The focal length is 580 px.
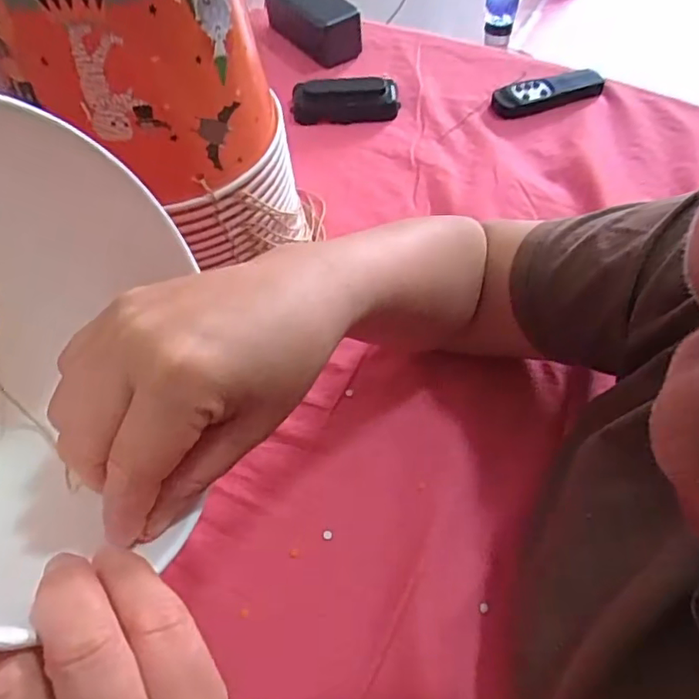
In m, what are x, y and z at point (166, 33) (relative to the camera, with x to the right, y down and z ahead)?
(-0.089, -0.153, 0.278)

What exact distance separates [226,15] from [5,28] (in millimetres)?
104

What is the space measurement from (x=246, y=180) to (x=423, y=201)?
0.217 meters

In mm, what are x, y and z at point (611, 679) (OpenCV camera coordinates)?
(112, 141, 246)

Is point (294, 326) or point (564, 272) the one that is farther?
point (564, 272)

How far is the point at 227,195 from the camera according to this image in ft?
1.141

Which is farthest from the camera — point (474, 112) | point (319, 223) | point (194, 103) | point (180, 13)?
point (474, 112)

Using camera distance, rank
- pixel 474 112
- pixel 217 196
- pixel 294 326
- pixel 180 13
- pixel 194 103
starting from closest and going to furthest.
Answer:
pixel 294 326 → pixel 180 13 → pixel 194 103 → pixel 217 196 → pixel 474 112

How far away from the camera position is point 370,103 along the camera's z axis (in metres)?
0.593

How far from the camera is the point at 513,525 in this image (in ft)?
1.148

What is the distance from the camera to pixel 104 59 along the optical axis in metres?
0.276

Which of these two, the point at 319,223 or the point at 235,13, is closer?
the point at 235,13

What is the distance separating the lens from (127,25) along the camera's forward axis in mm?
268

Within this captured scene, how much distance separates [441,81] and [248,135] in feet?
1.218

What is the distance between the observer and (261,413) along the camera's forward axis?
20.9 centimetres

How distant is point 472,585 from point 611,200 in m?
0.358

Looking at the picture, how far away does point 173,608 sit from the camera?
173mm

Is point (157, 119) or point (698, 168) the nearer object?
point (157, 119)

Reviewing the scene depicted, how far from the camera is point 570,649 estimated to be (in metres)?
0.271

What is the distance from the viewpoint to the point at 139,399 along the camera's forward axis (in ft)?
0.591

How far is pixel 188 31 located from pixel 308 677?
34.5cm

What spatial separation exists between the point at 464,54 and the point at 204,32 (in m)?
0.474

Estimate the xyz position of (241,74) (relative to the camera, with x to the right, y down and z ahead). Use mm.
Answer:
(-61, -155, 325)
